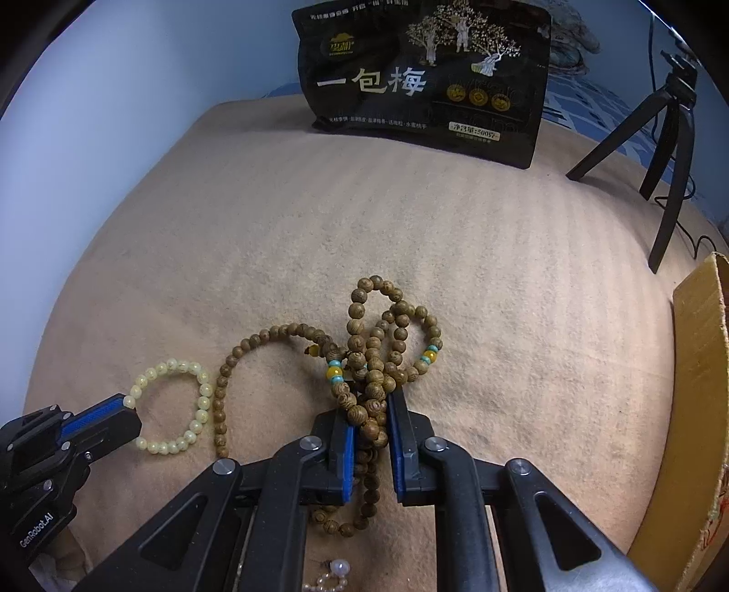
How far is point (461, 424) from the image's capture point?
0.117 m

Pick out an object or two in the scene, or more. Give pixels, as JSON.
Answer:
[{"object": "long brown bead necklace", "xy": [364, 346]}, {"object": "pale yellow bead bracelet", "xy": [175, 407]}]

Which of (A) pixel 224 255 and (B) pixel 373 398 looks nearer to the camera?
(B) pixel 373 398

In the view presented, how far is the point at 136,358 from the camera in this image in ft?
0.504

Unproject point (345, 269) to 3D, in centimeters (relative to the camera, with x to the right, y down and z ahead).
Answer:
(-1.3, -2.8, 16.5)

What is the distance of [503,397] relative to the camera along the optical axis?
0.393 ft

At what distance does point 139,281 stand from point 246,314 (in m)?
0.140

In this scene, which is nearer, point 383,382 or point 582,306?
point 383,382

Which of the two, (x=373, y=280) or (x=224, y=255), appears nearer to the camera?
(x=373, y=280)

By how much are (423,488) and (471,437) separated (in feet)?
0.194

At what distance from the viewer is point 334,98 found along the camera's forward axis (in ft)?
0.735

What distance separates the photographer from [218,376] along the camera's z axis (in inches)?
5.55

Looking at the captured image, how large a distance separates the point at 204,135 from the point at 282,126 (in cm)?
16.0

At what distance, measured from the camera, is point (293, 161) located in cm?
23.4

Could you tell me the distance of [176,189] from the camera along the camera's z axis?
253 mm

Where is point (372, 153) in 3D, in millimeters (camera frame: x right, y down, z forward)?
(5, -149, 225)

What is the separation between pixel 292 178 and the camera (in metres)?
0.219

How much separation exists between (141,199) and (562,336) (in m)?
0.476
